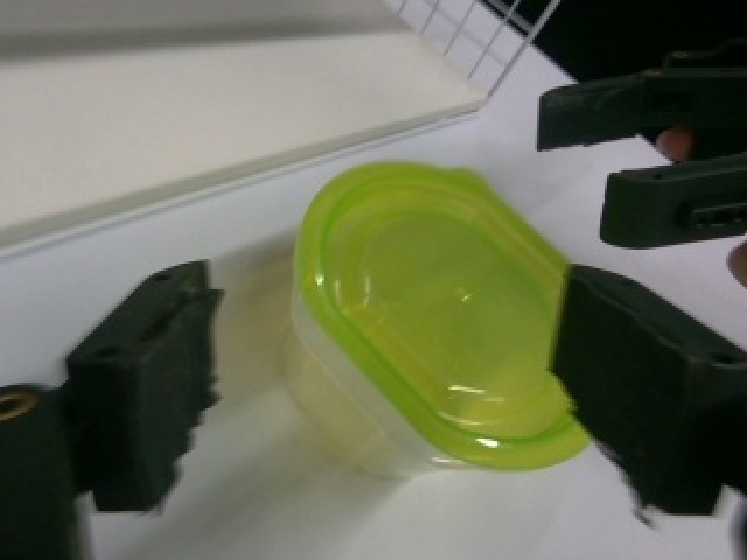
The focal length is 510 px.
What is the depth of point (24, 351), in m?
0.150
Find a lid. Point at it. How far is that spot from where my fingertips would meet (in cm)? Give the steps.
Where the fingertips would meet: at (381, 314), depth ~ 11.4 cm
Lid: at (433, 276), depth ~ 15.7 cm
Forward = object depth - fingertip depth = 15.7 - 11.4 = 4.3 cm
Right of the fingertips ~ 1.9 cm
Down from the fingertips ~ -0.9 cm
Straight-line distance = sqrt(forward**2 + right**2 + down**2) = sqrt(4.3**2 + 1.9**2 + (-0.9)**2) = 4.8 cm
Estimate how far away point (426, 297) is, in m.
0.150
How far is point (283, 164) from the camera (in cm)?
24.1
